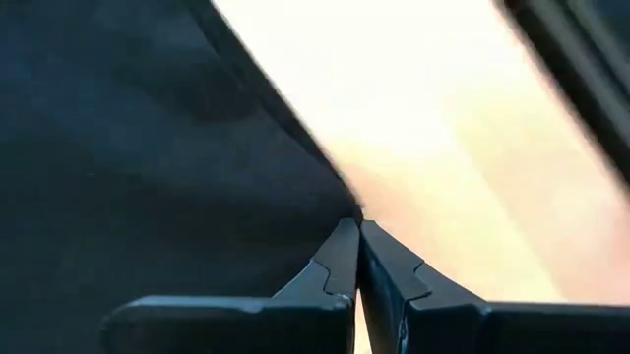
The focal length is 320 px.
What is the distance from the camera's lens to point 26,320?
4.45 inches

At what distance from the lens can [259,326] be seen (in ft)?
0.116

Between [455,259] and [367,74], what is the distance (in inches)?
3.27

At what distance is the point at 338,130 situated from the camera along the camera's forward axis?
0.129m

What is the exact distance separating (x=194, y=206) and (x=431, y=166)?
0.094 meters

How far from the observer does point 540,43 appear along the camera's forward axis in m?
0.131

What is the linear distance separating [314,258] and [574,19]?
0.483 ft

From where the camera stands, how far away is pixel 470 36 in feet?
0.429

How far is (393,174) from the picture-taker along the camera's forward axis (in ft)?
0.423

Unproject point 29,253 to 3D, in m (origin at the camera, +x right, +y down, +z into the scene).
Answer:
(-0.104, 0.026, 0.113)

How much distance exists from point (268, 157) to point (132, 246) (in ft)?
0.195

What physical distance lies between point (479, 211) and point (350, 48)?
0.085 metres

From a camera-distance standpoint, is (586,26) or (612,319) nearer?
(612,319)

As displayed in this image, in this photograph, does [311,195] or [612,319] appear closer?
[612,319]

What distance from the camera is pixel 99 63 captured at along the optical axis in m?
0.116

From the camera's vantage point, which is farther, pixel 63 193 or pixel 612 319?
pixel 63 193

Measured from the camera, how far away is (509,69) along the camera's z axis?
0.131 metres

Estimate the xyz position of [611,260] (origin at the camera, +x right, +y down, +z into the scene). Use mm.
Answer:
(121, 33, 130)

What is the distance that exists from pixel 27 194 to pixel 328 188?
0.109 meters

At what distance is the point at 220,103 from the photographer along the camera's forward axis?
119 mm

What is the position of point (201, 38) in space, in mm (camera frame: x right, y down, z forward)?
(-44, -54, 120)
